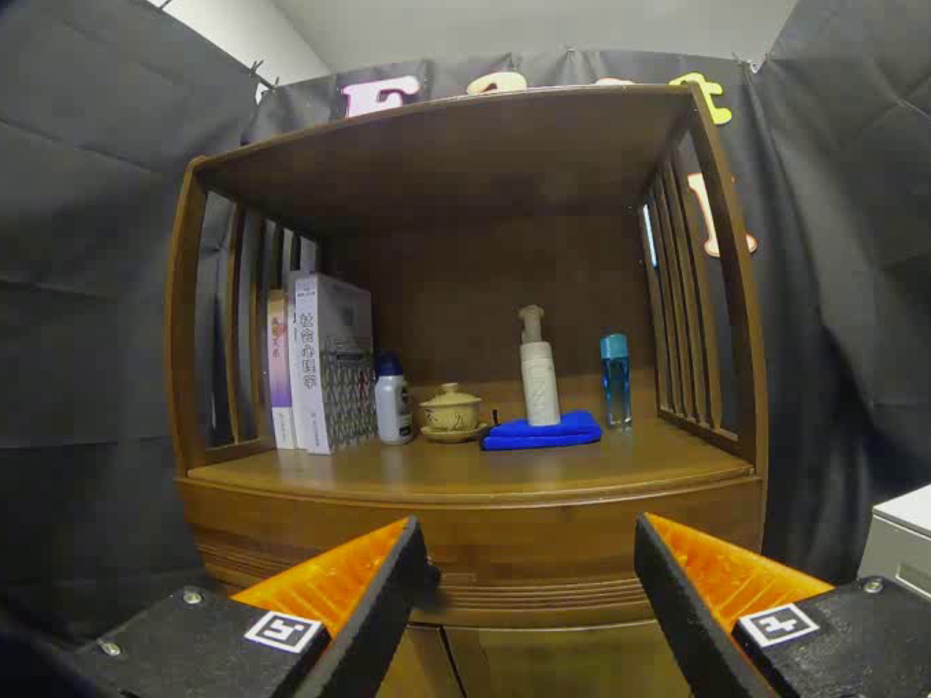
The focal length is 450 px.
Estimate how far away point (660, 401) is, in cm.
62.1
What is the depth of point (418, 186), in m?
0.536
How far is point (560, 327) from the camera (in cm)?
67.7
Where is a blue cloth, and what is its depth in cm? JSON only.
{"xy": [575, 433], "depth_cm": 49.9}
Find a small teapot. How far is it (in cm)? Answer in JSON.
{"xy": [453, 408], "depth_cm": 54.8}
